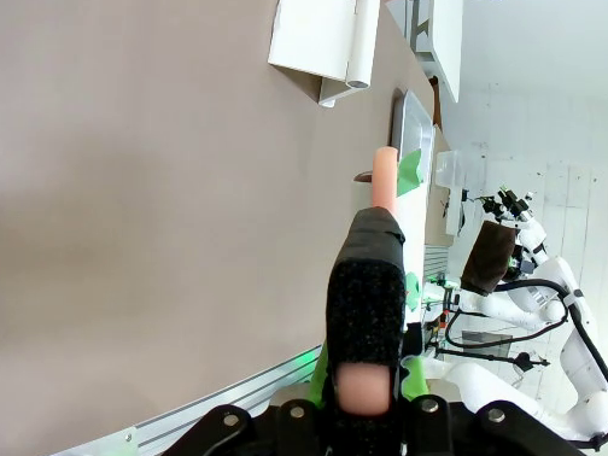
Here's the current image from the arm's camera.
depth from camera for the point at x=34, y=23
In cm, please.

20.9 cm

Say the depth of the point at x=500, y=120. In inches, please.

103.7 in

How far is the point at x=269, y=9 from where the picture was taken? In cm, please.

41.8 cm

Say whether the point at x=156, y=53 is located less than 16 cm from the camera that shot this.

No

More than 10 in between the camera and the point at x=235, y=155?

Yes

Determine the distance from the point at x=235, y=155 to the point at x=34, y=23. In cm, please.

23.1 cm

